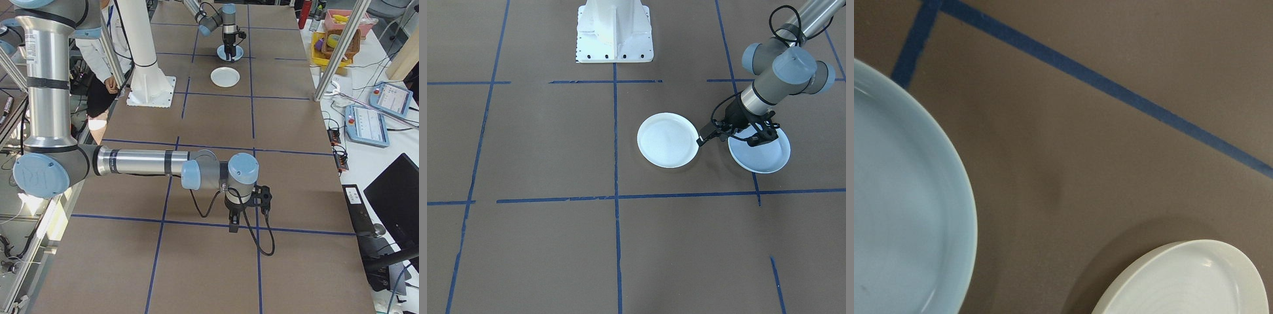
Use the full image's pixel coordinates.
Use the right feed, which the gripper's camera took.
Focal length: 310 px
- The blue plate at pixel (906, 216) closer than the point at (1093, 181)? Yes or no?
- Yes.
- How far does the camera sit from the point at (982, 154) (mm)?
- It's roughly 177 millimeters from the lens.
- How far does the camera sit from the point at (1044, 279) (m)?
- About 0.197 meters.
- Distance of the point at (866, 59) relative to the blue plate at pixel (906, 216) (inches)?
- About 3.2 inches apart.
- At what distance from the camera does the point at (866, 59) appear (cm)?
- Depth: 15.2 centimeters.
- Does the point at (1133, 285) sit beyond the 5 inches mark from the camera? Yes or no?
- Yes.
